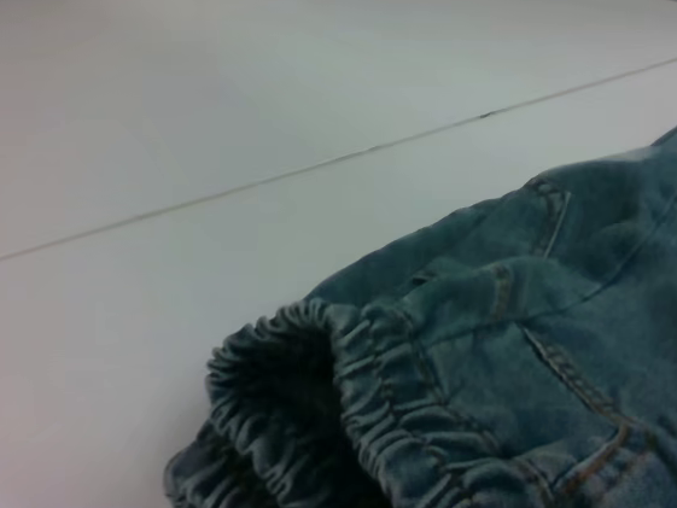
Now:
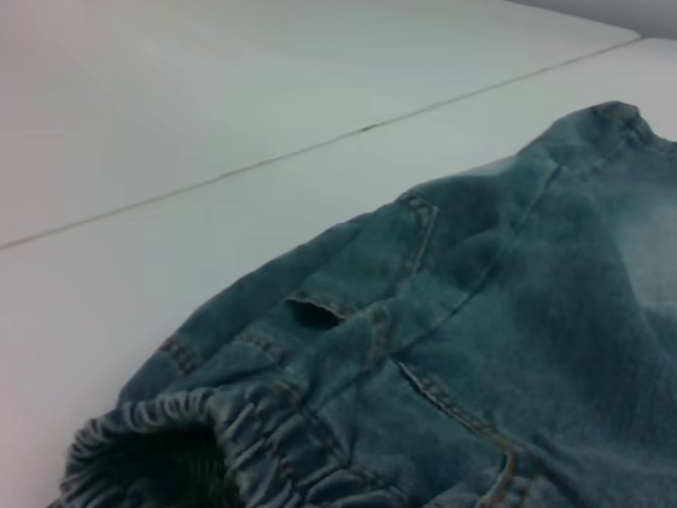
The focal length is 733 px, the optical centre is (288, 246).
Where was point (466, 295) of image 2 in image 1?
[599, 285]
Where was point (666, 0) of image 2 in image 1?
out of view
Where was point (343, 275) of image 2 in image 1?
[469, 259]
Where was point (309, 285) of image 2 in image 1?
[435, 266]
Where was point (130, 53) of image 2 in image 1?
[242, 39]
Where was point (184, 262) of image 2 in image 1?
[302, 240]
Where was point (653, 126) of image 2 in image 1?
out of view
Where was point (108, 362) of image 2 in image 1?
[232, 332]
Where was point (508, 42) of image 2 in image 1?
[631, 33]
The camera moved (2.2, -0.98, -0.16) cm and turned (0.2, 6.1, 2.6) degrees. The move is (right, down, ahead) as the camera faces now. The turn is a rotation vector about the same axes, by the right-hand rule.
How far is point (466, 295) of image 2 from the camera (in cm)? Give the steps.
Match in image 1: (599, 285)
Lens distortion: small
Corrected for the turn = (599, 285) rotated by (-0.2, -6.1, -2.6) degrees = (512, 274)
Parallax in x = 512 - 466 = 46 px
Pixels from centre = 512 - 288 = 224 px
Depth = (focal length * move right - pixels from centre * move ahead) / parallax = (733 * 2.2 - 224 * (-0.16)) / 46 = (1612.6 - (-35.84)) / 46 = 1648.44 / 46 = 35.8 cm
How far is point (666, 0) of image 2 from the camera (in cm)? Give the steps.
Match in image 1: out of view, so can't triangulate
Depth: about 88.9 cm
